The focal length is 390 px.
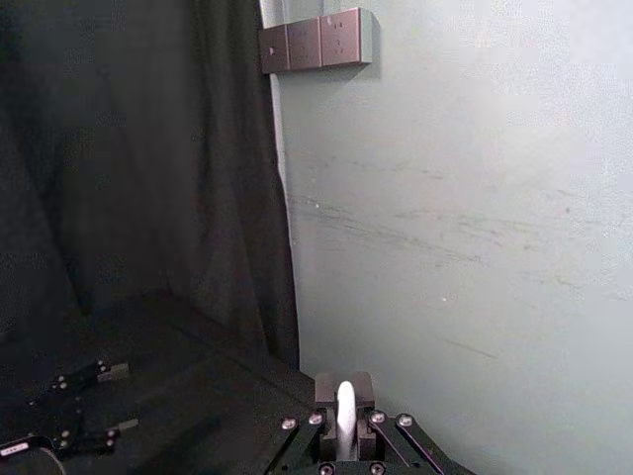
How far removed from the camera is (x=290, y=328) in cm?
107.1

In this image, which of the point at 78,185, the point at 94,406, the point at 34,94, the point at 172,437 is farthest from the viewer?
the point at 78,185

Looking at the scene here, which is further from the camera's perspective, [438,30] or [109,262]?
[109,262]

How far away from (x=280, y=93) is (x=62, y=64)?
425 millimetres

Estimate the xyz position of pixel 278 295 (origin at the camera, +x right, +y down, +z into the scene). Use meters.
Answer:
(-0.098, 0.149, 1.019)

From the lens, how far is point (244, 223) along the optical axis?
0.964m

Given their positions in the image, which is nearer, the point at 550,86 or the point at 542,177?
the point at 550,86

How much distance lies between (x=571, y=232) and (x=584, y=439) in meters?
0.373

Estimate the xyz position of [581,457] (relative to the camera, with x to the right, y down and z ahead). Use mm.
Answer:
(465, 385, 678)

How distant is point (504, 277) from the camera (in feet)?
2.205

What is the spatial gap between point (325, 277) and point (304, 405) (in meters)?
0.429

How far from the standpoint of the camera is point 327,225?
0.916 m

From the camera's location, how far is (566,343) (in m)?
0.636

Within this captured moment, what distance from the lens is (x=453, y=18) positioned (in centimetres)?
60.7

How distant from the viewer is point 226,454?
50.2 centimetres

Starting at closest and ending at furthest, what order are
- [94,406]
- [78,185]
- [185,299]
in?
[94,406]
[78,185]
[185,299]

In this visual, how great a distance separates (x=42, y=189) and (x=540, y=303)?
36.14 inches

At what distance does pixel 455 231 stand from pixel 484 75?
26.3 centimetres

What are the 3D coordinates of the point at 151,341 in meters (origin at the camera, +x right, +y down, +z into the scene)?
(-0.315, 0.199, 0.743)

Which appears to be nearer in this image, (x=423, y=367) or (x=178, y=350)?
(x=178, y=350)

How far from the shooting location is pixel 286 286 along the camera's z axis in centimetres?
101.5

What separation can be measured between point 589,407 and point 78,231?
0.998 metres

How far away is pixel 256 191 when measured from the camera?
3.074 feet
